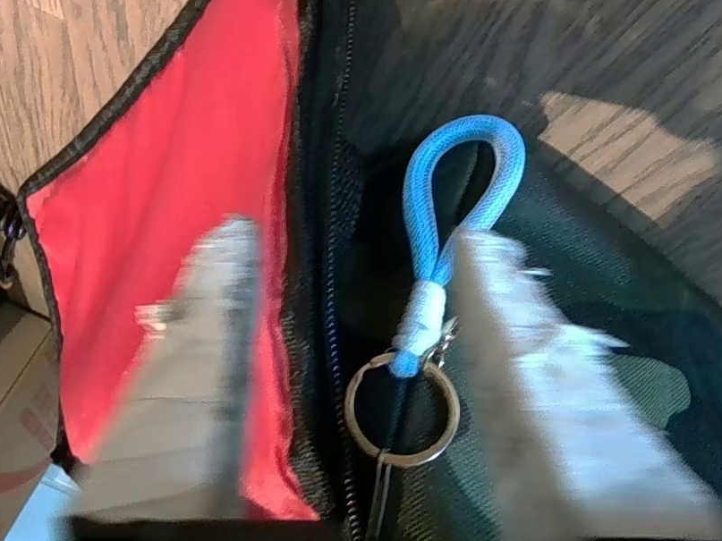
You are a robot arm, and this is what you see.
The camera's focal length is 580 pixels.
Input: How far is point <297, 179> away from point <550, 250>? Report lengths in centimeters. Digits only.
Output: 10.2
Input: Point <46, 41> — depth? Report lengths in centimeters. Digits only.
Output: 25.8
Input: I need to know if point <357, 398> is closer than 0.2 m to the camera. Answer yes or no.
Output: yes
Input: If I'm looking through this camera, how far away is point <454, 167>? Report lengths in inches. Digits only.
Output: 8.3
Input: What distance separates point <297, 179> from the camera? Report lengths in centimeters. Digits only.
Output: 14.5
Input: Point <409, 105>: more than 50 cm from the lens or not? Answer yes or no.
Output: no
